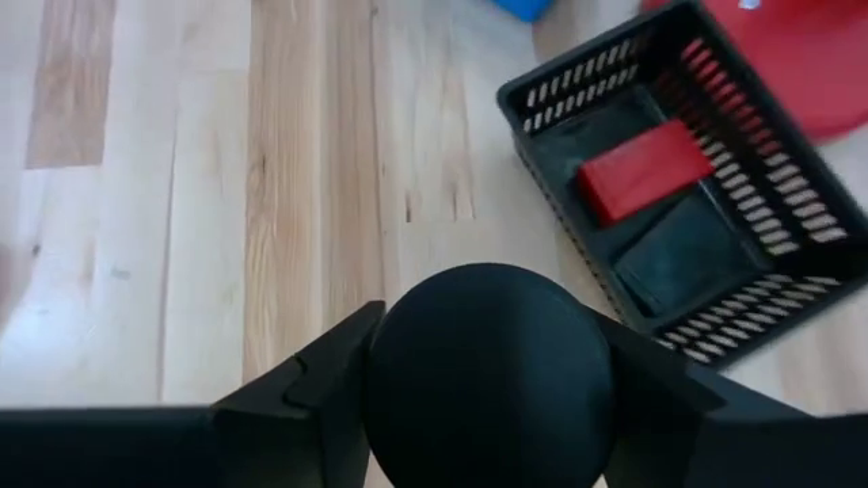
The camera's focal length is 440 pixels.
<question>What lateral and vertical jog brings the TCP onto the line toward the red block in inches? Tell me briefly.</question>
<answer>Move the gripper 4.3in to the right and 0.6in up.</answer>
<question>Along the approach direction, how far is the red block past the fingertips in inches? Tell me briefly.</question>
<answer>Around 5.4in to go.</answer>
